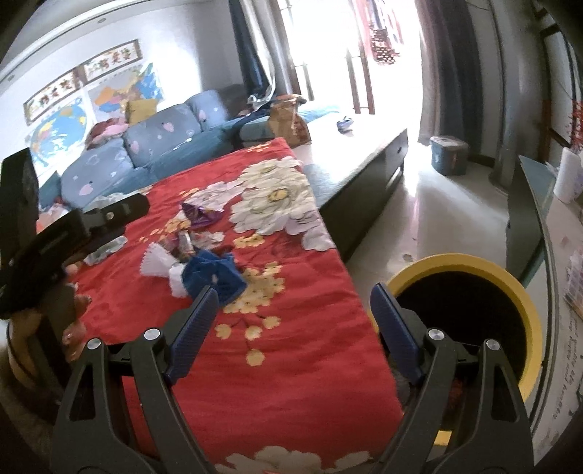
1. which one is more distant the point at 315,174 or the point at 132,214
The point at 315,174.
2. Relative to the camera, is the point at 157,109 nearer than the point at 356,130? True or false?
False.
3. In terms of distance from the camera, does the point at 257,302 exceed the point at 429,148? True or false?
False.
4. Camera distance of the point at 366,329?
180 mm.
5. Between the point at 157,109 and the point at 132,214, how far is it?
3129 mm.
